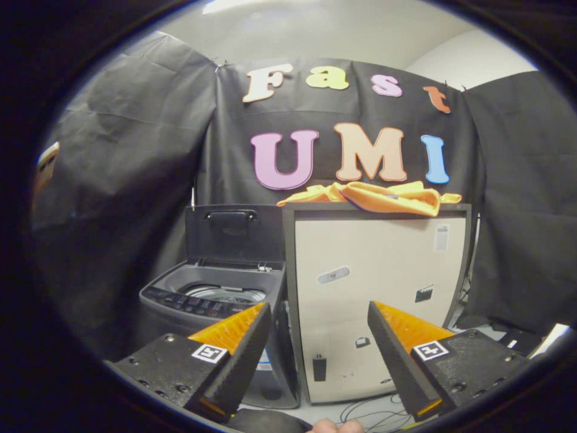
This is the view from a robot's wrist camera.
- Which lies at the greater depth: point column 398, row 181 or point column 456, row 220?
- Point column 398, row 181
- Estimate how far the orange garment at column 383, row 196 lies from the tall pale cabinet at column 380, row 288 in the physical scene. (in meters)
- Approximately 0.173 m
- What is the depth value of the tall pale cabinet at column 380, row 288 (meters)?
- Approximately 0.275 m
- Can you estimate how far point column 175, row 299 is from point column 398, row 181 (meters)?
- Approximately 0.921 m
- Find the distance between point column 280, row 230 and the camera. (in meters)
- Approximately 0.590 m
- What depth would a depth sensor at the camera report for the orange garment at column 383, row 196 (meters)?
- Approximately 0.247 m
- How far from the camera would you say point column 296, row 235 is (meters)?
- Approximately 0.281 m
